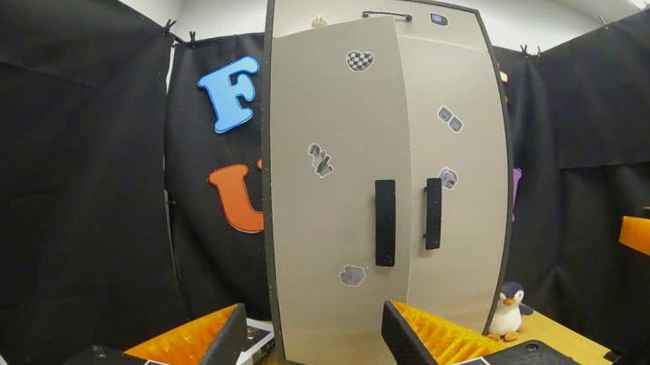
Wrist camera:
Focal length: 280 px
The estimated depth of the toy penguin at <507, 309> from the camera is 60.8 cm.
The estimated depth of the tall grey cabinet at <384, 8> from the camera is 51.2 cm.
The estimated depth of the spot at pixel <465, 103> from the camera is 45.6 cm.
The estimated depth of the spot at pixel <221, 18> from the camera is 135.7 cm.
The estimated depth of the spot at pixel <286, 276> from the camera is 48.0 cm.
The estimated depth of the spot at pixel <520, 156> from the camera is 100.2 cm.
In this photo, of the spot at pixel <223, 89> and the spot at pixel <268, 54>, the one closer to the camera is the spot at pixel <268, 54>.
Measured from the camera, the spot at pixel <415, 274> is 47.1 cm away.
